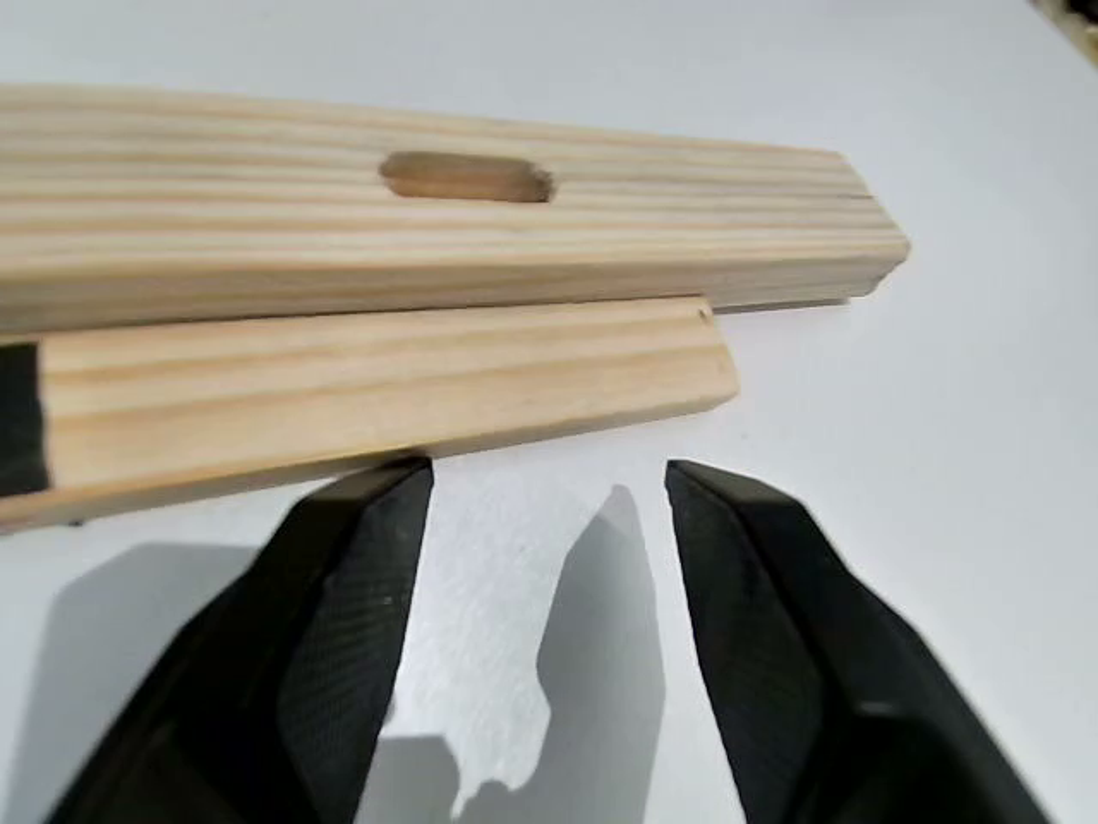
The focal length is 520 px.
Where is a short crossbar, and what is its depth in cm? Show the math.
Pixel: (380, 387)
Opposite edges: (44, 431), (713, 314)
Size in the image = √((713 - 44)² + (431 - 314)²) = 679 px
Actual size ≈ 13.3 cm
Distance from the camera = focal length × actual size / size in the image = 520 × 13.3 / 679 = 10.2 cm
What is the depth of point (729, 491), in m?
0.076
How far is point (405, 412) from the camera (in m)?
0.097
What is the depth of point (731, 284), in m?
0.134
